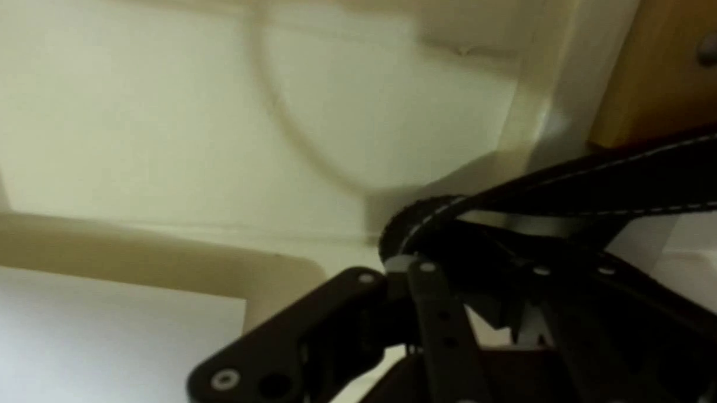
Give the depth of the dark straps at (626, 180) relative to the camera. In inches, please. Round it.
6
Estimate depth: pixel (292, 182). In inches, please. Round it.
7
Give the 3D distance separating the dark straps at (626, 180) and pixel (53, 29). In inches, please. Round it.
8
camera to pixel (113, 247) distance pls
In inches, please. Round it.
7
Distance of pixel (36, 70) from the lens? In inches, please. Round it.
6
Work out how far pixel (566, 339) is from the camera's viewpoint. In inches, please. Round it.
4
